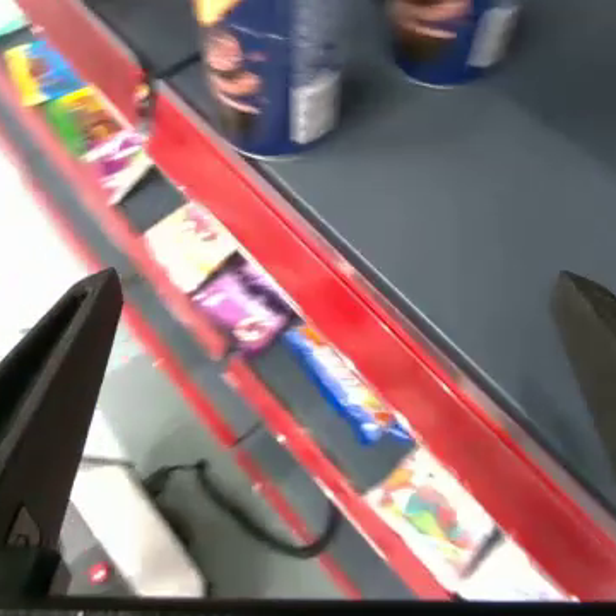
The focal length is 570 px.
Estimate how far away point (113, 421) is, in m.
1.139
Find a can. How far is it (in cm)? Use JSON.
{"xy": [271, 50], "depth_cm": 22.0}
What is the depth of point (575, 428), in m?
0.231
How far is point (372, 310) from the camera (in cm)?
25.8
